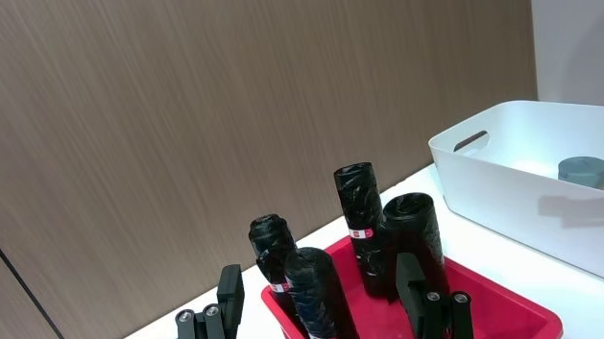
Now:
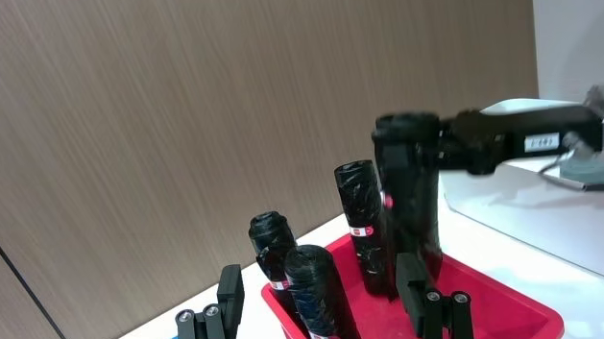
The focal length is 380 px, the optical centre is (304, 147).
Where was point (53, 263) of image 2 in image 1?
[53, 266]
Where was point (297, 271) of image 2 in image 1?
[296, 273]
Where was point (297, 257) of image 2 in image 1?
[296, 260]
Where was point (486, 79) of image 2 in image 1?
[485, 81]
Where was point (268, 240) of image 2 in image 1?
[268, 243]
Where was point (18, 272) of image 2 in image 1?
[19, 274]
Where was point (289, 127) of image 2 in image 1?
[289, 129]
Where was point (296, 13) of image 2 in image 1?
[295, 16]
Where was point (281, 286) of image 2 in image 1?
[281, 289]
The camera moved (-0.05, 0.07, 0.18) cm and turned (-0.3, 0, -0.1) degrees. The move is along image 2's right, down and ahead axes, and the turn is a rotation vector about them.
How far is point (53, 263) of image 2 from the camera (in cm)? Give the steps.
Same point in image 1: (53, 266)
Lens distortion: small
Corrected for the turn = (53, 266) rotated by (0.3, 0, 0.1) degrees = (53, 263)
Parallax in x = 53 - 53 = 0 px, too small to triangulate
Depth by eye ~ 47.5 cm
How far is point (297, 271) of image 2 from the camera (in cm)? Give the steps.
Same point in image 1: (296, 273)
Lens distortion: small
Corrected for the turn = (296, 273) rotated by (0.3, 0, 0.1) degrees = (296, 271)
Parallax in x = 296 - 297 = -1 px, too small to triangulate
Depth by eye ~ 29.1 cm
